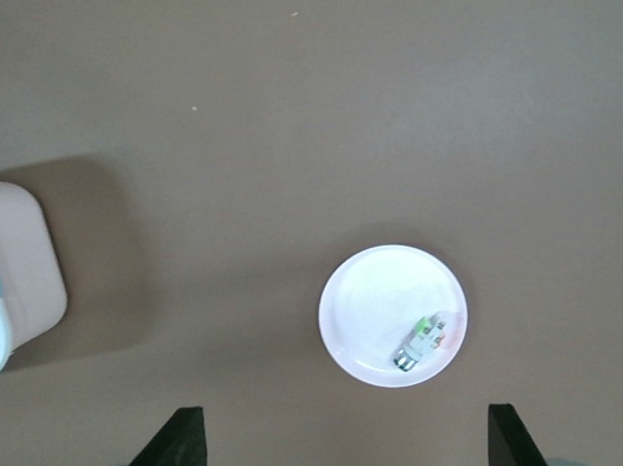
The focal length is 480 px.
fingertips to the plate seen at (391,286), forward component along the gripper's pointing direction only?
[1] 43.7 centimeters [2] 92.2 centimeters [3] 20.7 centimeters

1

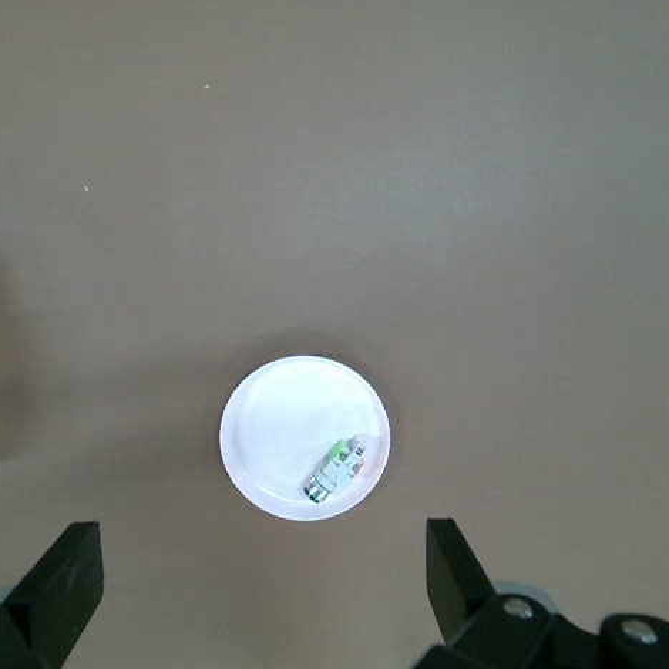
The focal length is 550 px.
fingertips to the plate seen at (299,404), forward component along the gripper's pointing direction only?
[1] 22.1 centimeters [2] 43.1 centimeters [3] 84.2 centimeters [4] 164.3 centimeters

2

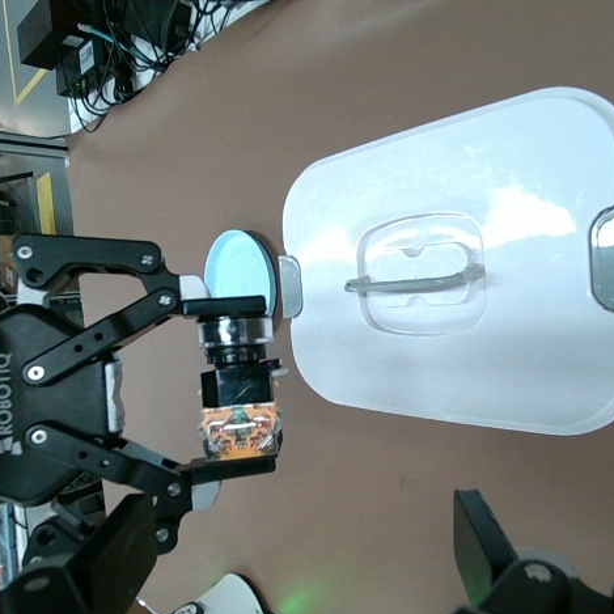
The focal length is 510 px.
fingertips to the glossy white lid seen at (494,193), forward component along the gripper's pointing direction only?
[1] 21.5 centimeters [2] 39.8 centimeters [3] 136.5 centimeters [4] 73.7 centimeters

1

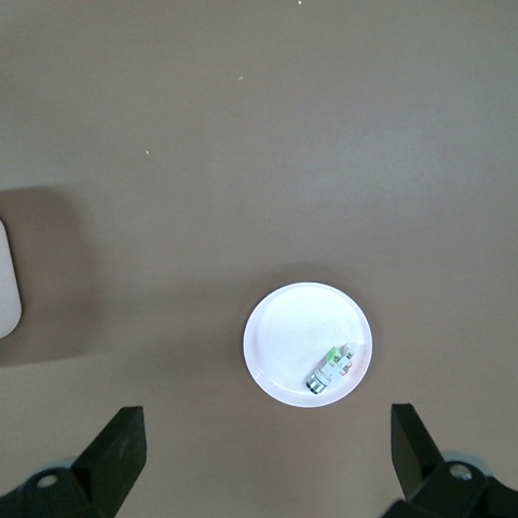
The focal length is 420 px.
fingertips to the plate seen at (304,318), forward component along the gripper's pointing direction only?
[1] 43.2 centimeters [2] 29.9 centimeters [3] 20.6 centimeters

1

